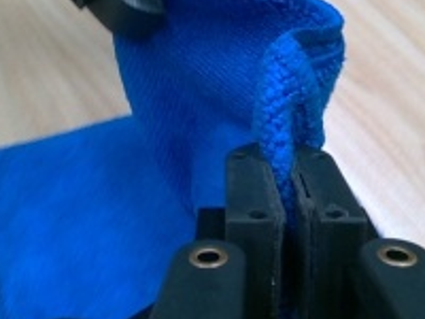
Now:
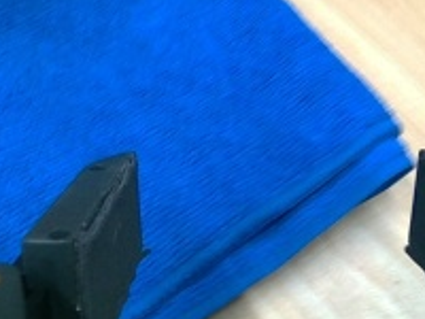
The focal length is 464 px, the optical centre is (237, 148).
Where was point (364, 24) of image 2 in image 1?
[382, 192]
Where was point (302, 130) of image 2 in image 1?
out of view
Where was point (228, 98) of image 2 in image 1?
hidden
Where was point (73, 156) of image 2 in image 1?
out of view
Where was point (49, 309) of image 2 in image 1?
on the gripper
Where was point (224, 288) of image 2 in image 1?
out of view
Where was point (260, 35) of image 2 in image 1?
hidden
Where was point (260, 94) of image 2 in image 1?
hidden
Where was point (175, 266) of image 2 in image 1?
out of view
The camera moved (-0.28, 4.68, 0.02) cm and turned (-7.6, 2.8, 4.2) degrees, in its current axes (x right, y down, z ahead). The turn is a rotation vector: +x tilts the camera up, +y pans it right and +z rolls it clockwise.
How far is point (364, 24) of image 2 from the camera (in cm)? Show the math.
Same point in image 1: (382, 192)
Lens distortion: small
With the camera's turn undone = (382, 192) rotated by (7.6, -2.8, -4.2) degrees = (358, 120)
Disparity in y = 120 − 24 = 96 px
Pixels from centre = 120 − 148 = -28 px
Depth = (focal length × move down − pixels from centre × move ahead) ÷ disparity = (464 × 4.68 − (-28) × 0.02) ÷ 96 = (2171.52 − (-0.56)) ÷ 96 = 2172.08 ÷ 96 = 22.6 cm
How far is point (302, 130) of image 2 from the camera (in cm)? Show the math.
Same point in image 1: out of view, so can't triangulate
Depth ≈ 16.1 cm
